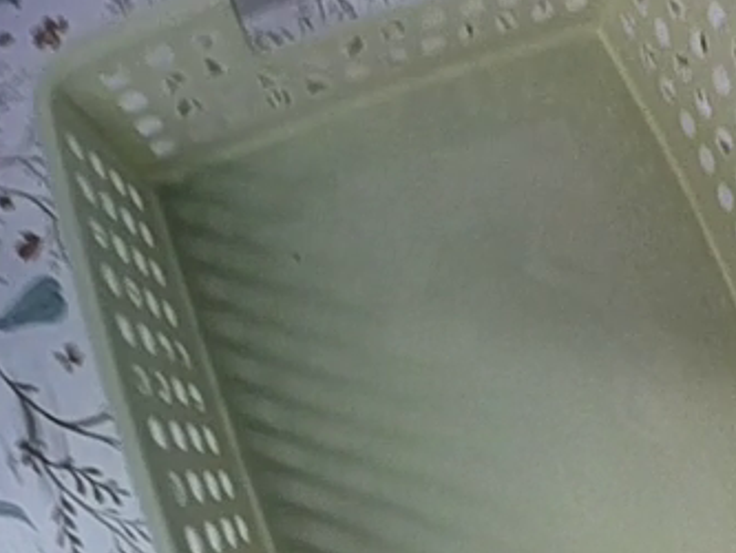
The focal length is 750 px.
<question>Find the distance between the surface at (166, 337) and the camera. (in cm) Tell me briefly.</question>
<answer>Looks like 22.8 centimetres.</answer>
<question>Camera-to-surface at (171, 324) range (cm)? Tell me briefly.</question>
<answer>It's 23.7 centimetres away.</answer>
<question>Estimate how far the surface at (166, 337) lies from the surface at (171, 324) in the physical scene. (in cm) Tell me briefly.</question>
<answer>It comes to 1.0 centimetres.</answer>
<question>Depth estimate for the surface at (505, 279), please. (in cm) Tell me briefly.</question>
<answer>Its depth is about 26.1 centimetres.</answer>
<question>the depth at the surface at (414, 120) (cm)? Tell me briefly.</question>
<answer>27.8 centimetres from the camera.</answer>
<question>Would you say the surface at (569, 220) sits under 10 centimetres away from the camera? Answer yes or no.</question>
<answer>no</answer>
